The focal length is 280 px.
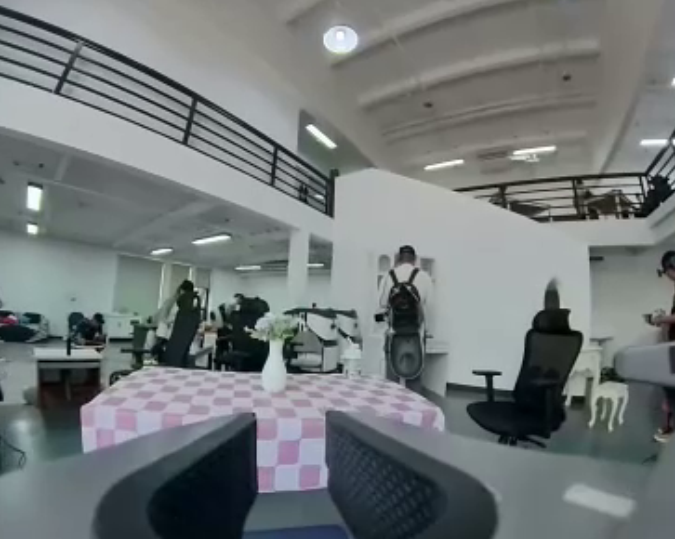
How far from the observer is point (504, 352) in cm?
341.3

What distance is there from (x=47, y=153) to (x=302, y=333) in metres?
3.672

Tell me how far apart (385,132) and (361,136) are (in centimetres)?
98.3

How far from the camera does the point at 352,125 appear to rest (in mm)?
5857

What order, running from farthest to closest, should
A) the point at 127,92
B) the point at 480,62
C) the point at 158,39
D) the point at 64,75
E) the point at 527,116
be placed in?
the point at 527,116 → the point at 480,62 → the point at 158,39 → the point at 127,92 → the point at 64,75

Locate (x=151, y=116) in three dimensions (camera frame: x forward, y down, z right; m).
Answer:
(2.434, -1.725, -1.967)

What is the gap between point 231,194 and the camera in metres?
3.260

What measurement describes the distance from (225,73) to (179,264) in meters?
4.457

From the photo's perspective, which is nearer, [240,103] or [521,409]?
[521,409]

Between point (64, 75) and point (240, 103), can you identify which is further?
point (240, 103)

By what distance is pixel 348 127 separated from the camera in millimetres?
5719

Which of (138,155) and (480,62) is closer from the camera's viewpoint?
(138,155)

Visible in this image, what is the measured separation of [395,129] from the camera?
6575mm

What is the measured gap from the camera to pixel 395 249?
4218 millimetres

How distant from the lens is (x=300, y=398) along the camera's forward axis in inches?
37.76

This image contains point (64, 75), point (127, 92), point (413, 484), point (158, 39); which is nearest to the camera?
point (413, 484)

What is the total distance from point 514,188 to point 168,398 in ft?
21.326

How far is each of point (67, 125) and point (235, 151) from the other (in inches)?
85.03

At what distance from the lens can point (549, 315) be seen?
1.830 meters

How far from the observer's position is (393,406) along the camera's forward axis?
3.127 feet

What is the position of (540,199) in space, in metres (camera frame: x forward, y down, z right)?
(4.848, -1.335, 3.900)

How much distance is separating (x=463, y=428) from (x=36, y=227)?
7.697 metres

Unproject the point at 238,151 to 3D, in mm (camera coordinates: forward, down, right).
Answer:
(3603, -1680, -1342)
